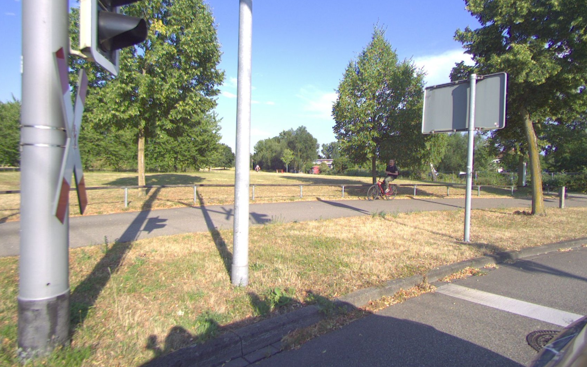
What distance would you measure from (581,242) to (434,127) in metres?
3.88

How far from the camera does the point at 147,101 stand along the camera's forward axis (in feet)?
40.6

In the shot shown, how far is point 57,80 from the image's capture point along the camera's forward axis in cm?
258

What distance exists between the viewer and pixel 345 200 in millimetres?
15044

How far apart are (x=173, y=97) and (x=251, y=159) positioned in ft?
30.6

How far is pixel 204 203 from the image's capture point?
39.9 feet

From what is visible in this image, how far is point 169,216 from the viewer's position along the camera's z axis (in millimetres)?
9614

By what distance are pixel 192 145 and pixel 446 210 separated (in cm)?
2942

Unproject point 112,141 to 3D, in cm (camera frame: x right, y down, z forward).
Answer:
(-2130, -477, 3975)

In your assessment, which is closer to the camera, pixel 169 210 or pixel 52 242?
pixel 52 242

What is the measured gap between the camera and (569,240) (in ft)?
25.3

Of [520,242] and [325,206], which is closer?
[520,242]

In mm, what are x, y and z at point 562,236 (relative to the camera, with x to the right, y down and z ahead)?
(5940, 1127, 7995)

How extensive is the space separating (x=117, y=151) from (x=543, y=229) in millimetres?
39834

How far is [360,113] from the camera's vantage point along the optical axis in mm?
17282

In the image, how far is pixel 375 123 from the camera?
19819mm

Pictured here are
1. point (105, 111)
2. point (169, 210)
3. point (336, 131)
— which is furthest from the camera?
point (336, 131)

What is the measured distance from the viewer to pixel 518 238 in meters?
7.60

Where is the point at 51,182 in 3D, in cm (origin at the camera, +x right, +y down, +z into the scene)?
(-1400, -2, 1945)

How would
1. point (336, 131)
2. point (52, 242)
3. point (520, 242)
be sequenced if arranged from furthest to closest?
point (336, 131) → point (520, 242) → point (52, 242)

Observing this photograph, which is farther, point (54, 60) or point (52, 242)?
point (52, 242)

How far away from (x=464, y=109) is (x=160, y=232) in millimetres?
7238

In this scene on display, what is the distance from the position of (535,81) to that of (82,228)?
12461mm
